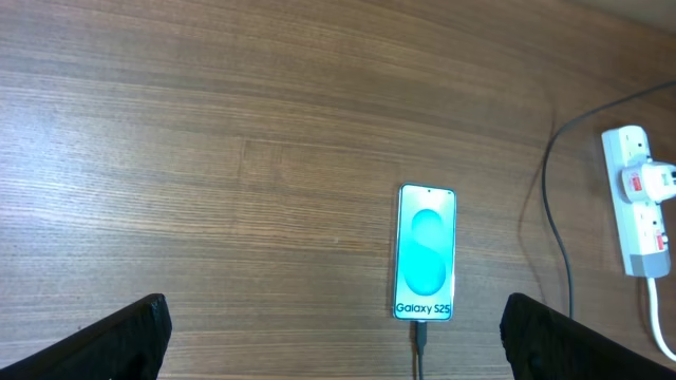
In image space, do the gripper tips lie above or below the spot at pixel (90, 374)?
above
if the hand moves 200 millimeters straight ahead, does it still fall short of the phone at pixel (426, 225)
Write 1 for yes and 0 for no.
1
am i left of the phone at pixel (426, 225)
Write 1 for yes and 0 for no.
1
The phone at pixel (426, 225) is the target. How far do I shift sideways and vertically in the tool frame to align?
right: 97 millimeters and down: 129 millimeters
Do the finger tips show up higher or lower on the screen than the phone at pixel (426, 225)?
lower
